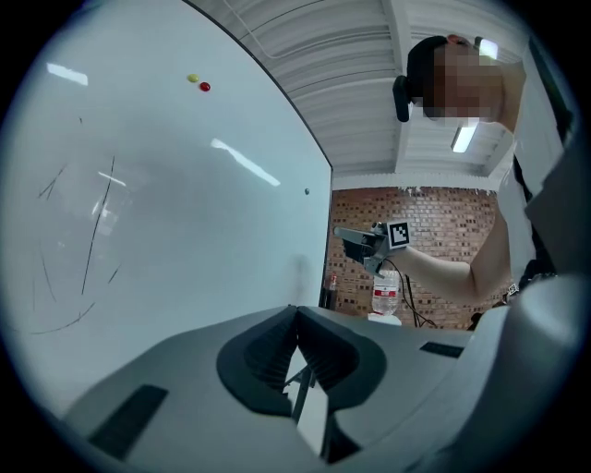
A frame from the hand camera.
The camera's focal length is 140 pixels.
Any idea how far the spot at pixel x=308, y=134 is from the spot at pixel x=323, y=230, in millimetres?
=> My estimate is 400 millimetres.
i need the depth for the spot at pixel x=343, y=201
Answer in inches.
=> I'd estimate 81.6 inches.
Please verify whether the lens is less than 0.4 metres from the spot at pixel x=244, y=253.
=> yes
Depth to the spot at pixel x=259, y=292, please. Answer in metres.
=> Looks like 0.280 metres.
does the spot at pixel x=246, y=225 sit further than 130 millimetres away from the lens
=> yes
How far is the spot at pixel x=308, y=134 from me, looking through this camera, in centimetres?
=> Estimated at 49.3 centimetres.
